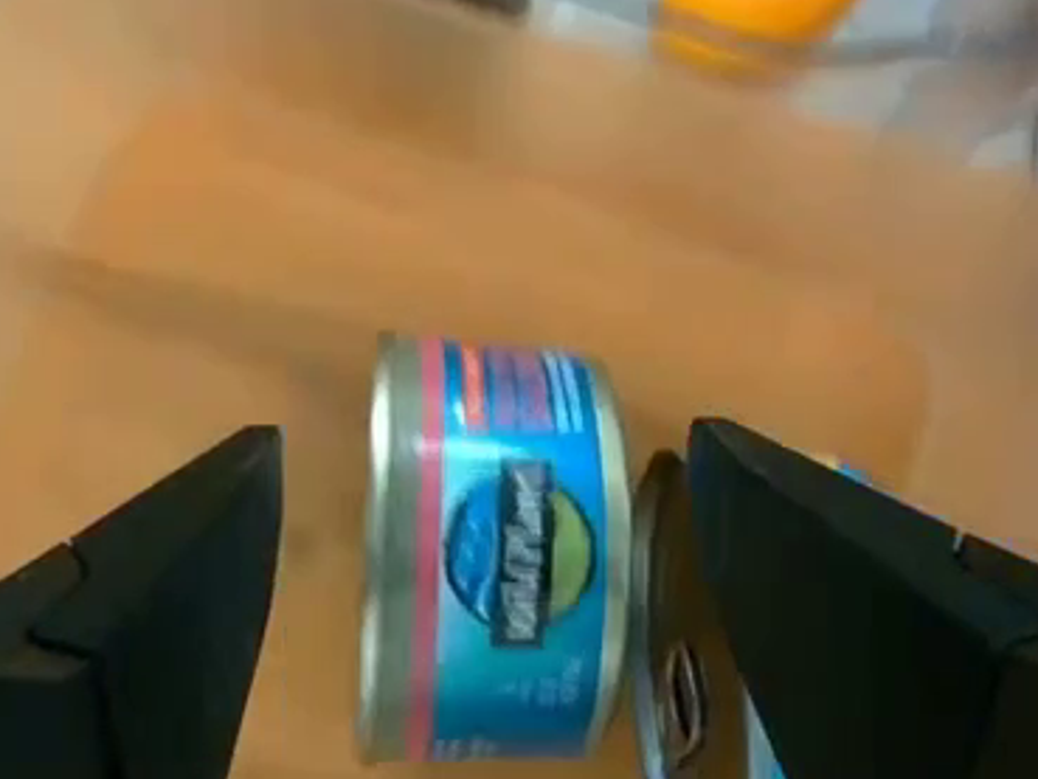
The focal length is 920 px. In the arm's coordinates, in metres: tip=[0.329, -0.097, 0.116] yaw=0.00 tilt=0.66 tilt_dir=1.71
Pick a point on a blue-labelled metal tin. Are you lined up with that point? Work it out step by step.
Blue-labelled metal tin: at (485, 583)
Going straight down, the gripper lands at: (510, 502)
Error right in the picture ≈ -0.004 m
Error up in the picture ≈ -0.013 m
Picture right, in the arm's axes = (cos(yaw), sin(yaw)) = (cos(0.00), sin(0.00)) = (1.000, 0.000)
Picture up, in the arm's axes = (-sin(yaw), cos(yaw)) = (0.000, 1.000)
Move = error right × picture right + error up × picture up = -0.004 × (1.000, 0.000) + (-0.013) × (0.000, 1.000) = (-0.004, -0.013) m
Target = tip + move = (0.329, -0.097) + (-0.004, -0.013) = (0.325, -0.110) m
Distance to move = √((-0.004)² + (-0.013)²) = 0.014 m
Lined up (within 0.02 m)? 0.014 < 0.02, so yes
